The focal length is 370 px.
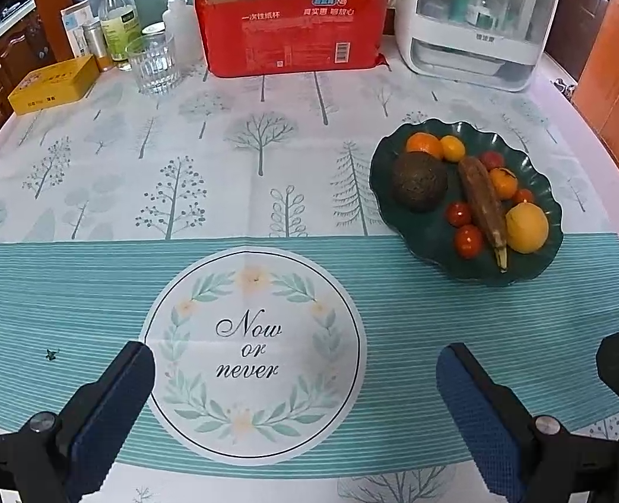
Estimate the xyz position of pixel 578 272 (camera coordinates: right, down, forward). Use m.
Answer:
(0.320, 0.026, 0.347)

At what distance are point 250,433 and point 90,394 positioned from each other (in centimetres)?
21.9

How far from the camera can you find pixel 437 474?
245 millimetres

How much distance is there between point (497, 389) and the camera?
8.4cm

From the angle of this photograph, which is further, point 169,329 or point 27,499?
point 169,329

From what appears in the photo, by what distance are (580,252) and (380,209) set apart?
0.271m

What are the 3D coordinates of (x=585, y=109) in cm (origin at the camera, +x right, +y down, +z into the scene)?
(169.3, -84.5, 162.2)

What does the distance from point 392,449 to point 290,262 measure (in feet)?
0.645

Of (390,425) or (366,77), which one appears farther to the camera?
(366,77)

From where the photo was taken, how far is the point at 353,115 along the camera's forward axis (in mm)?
480

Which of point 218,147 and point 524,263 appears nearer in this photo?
point 524,263

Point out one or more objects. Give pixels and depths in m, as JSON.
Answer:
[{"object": "worktop", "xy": [68, 296], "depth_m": 0.324}]

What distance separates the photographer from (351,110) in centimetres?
48.7

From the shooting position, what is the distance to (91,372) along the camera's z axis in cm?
28.4

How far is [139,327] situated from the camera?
0.311 meters

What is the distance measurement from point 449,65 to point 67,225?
62.8 centimetres

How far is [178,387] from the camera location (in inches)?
11.16

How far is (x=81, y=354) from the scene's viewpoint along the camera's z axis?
0.292 meters
